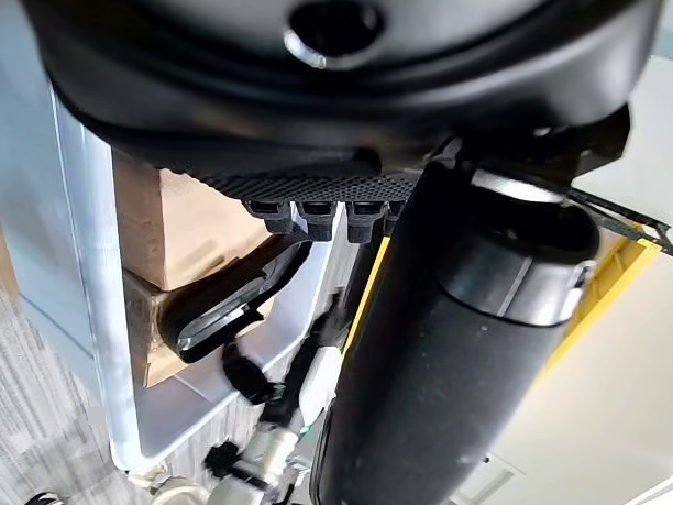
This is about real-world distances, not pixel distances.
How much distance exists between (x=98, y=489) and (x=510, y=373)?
4.776 feet

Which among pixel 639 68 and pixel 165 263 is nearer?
pixel 639 68

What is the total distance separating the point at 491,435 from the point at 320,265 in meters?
0.61

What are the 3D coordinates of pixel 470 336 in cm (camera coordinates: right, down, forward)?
(2.5, 1.6, 6.1)

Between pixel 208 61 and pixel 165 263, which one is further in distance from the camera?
pixel 165 263

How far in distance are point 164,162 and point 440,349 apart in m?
0.07

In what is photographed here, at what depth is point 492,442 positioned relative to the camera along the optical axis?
7.3cm

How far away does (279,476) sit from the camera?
35.2cm

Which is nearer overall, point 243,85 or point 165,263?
point 243,85

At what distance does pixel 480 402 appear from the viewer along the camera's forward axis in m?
0.07

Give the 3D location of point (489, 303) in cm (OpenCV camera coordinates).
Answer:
(2.7, 0.9, 5.7)

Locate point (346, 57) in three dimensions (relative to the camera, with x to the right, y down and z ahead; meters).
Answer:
(0.001, -0.027, 0.047)

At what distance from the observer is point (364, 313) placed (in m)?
0.08

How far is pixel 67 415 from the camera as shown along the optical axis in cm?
84.4

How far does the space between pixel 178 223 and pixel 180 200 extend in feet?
0.10

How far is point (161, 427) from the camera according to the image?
1.546ft

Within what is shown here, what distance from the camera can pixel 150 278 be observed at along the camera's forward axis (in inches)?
18.13

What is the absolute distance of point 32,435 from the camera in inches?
30.94

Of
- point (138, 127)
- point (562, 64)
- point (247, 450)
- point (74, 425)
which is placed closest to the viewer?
point (562, 64)

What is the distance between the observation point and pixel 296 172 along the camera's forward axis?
0.07 metres

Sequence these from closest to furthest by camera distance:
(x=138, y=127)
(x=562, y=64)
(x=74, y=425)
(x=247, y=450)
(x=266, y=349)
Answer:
(x=562, y=64)
(x=138, y=127)
(x=247, y=450)
(x=266, y=349)
(x=74, y=425)

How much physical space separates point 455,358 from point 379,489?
1.81 inches
